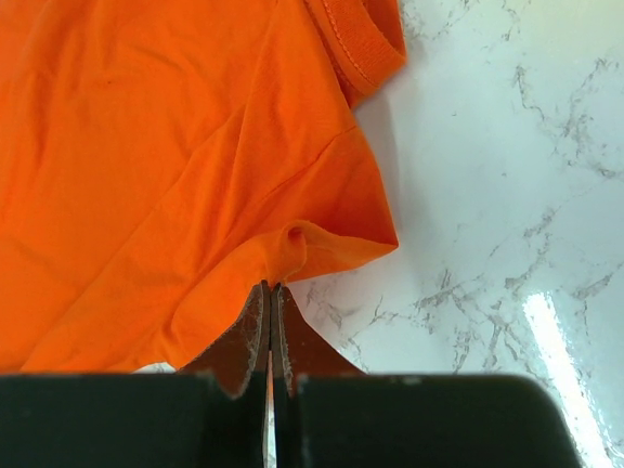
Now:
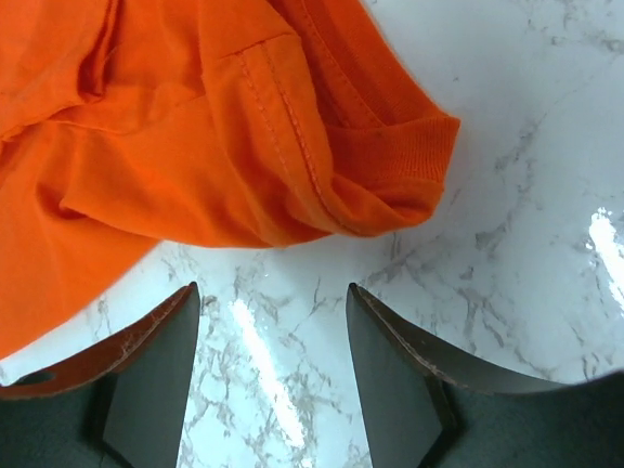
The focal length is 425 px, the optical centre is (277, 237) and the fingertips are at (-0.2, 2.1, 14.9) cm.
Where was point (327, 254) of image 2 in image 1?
[392, 279]
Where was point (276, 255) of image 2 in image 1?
[350, 275]
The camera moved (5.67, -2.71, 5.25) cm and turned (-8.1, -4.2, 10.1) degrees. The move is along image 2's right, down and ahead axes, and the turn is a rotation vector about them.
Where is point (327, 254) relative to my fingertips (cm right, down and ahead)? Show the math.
Match in image 1: (392, 279)
Lens distortion: small
With the camera's turn undone = (392, 279) rotated by (8.1, 4.2, -10.1) degrees = (426, 195)
Parallax in x = 426 - 327 = 99 px
Pixels from centre = 426 - 277 = 149 px
Depth = (focal length * move right - pixels from centre * move ahead) / parallax = (425 * 5.67 - 149 * 5.25) / 99 = (2409.75 - 782.25) / 99 = 1627.5 / 99 = 16.4 cm
Right of the camera = (x - centre x) * depth / focal length = (327 - 277) * 16.4 / 425 = 1.9 cm
Down from the camera = (y - centre y) * depth / focal length = (254 - 237) * 16.4 / 425 = 0.7 cm
Offset = (right, down, depth) - fingertips = (1.9, 0.7, 16.4) - (-0.2, 2.1, 14.9) = (2.1, -1.4, 1.5) cm
Between the fingers? no
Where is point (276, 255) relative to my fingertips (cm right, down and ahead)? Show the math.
Match in image 1: (350, 275)
Lens distortion: small
With the camera's turn undone = (350, 275) rotated by (8.1, 4.2, -10.1) degrees = (383, 199)
Parallax in x = 383 - 276 = 107 px
Pixels from centre = 383 - 277 = 106 px
Depth = (focal length * move right - pixels from centre * move ahead) / parallax = (425 * 5.67 - 106 * 5.25) / 107 = (2409.75 - 556.5) / 107 = 1853.25 / 107 = 17.3 cm
Right of the camera = (x - centre x) * depth / focal length = (276 - 277) * 17.3 / 425 = 0.0 cm
Down from the camera = (y - centre y) * depth / focal length = (255 - 237) * 17.3 / 425 = 0.7 cm
Offset = (right, down, depth) - fingertips = (0.0, 0.7, 17.3) - (-0.2, 2.1, 14.9) = (0.2, -1.4, 2.4) cm
Between the fingers? no
